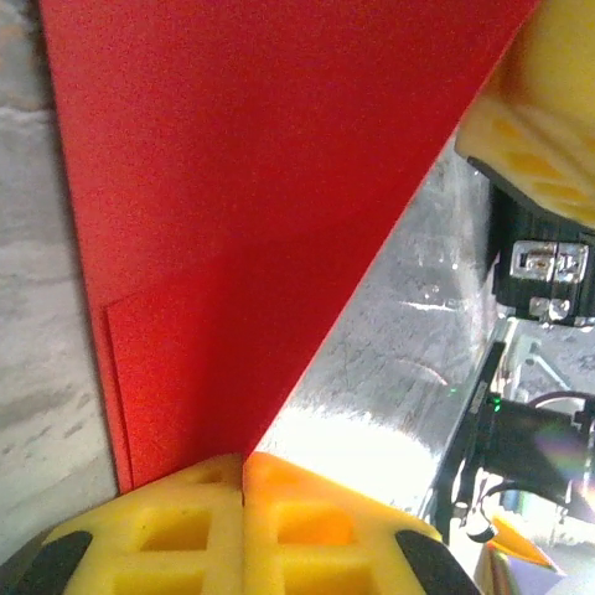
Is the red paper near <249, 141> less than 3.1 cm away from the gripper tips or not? No.
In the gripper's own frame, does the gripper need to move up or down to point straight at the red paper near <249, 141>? Up.
